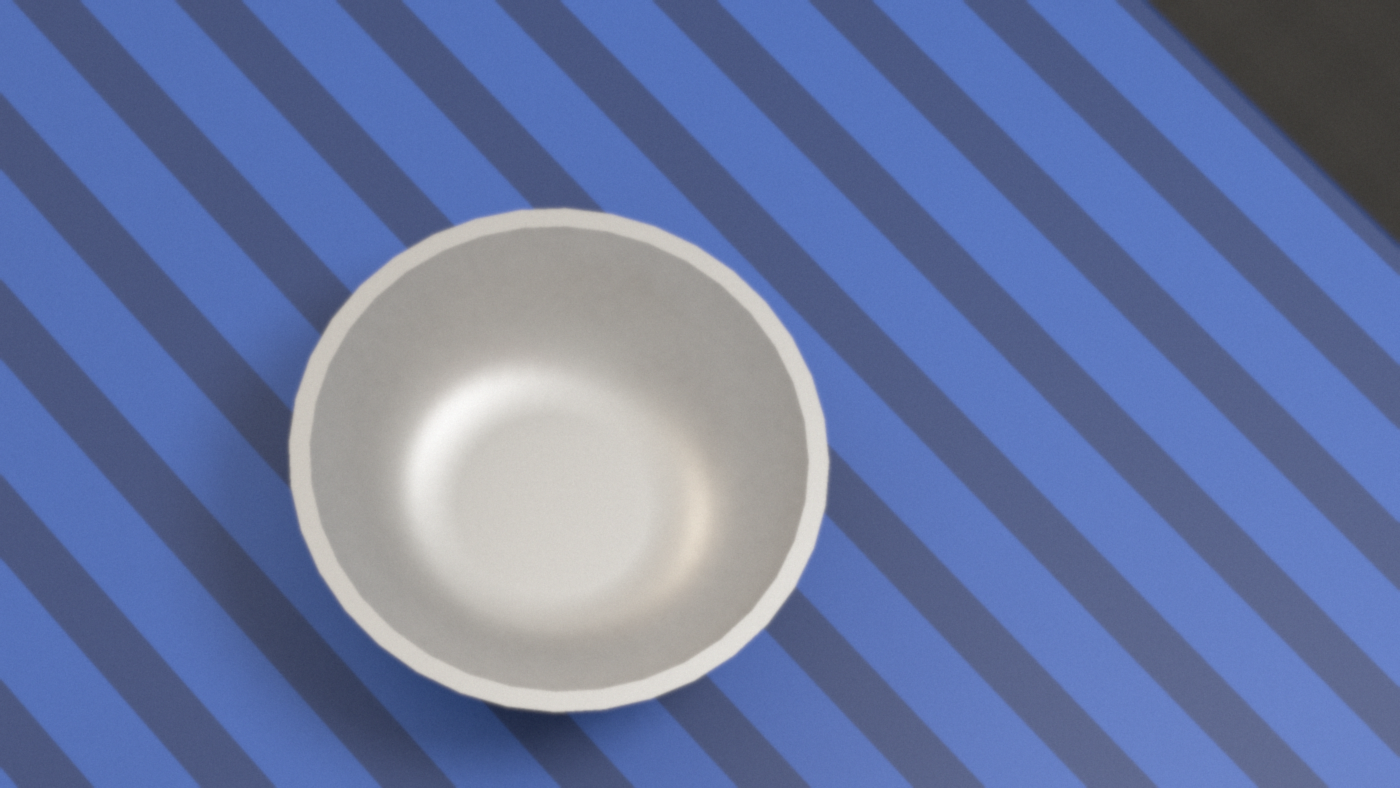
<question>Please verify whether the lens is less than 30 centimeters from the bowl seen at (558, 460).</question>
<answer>Nope.</answer>
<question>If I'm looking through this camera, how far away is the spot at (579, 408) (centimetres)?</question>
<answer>51.5</answer>
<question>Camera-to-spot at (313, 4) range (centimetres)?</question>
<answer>54.2</answer>
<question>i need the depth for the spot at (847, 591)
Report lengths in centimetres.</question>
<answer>51.2</answer>
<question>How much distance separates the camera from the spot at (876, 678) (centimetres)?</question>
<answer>50.7</answer>
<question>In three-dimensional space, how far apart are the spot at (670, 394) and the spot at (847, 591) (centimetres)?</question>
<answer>4.2</answer>
